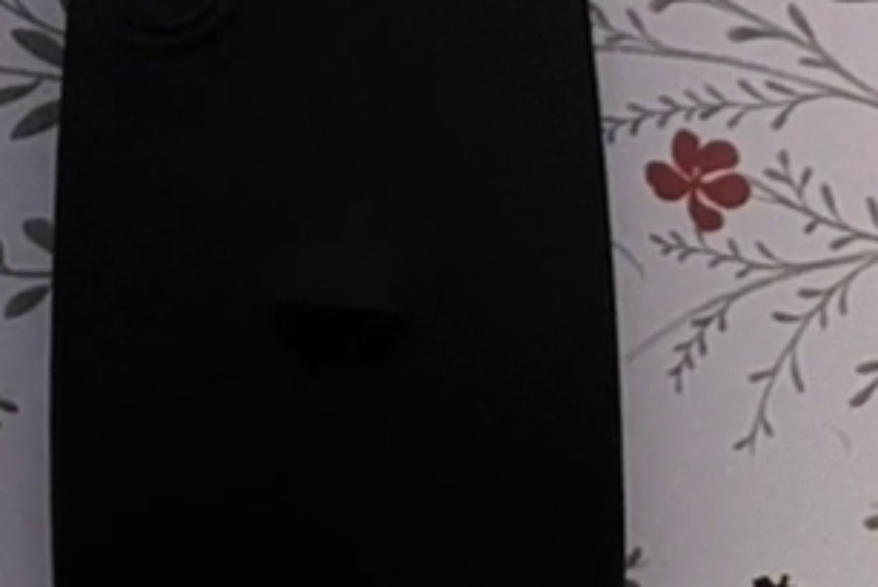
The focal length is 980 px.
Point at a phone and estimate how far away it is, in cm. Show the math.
Position in the image: (338, 430)
Opposite edges: (55, 329), (616, 329)
Size in the image = 616 − 55 = 561 px
Real size ≈ 7.1 cm
Depth = focal length × real size ÷ size in the image = 980 × 7.1 ÷ 561 = 12.4 cm
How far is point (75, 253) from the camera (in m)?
0.120
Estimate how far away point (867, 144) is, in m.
0.135
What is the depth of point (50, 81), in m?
0.131
